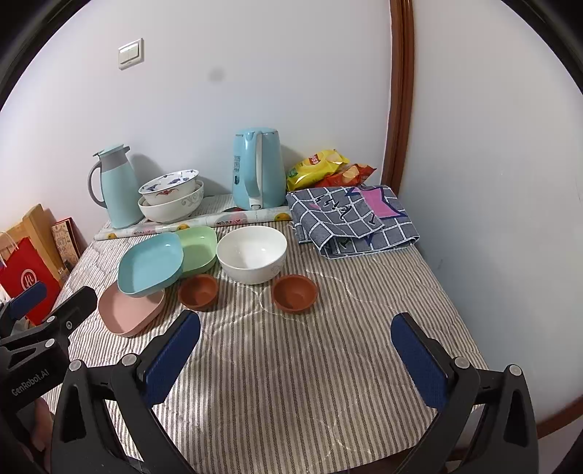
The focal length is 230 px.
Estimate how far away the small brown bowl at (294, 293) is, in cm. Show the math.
Actual size ≈ 7.0 cm
Edges: (272, 293), (317, 293)
Size in pixels = 317 − 272 = 45 px
Depth = focal length × actual size / size in pixels = 230 × 7.0 / 45 = 35.8 cm
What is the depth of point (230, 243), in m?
0.403
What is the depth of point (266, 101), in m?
0.528
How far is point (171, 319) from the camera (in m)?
0.321
